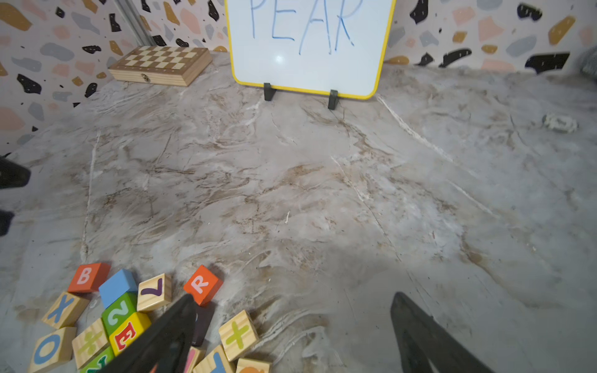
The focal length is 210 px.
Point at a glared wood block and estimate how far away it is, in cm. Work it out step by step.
Location: (239, 336)
Endpoints: (227, 322), (247, 349)
Size in the image = √((247 - 227)² + (349 - 322)²) = 34 px
Real size ≈ 3.1 cm
Distance = focal length · real size / size in the image = 210 · 3.1 / 34 = 19.1 cm
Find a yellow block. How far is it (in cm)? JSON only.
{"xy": [137, 323], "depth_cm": 21.4}
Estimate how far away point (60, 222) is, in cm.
32.2
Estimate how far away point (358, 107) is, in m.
0.392
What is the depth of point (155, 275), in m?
0.260
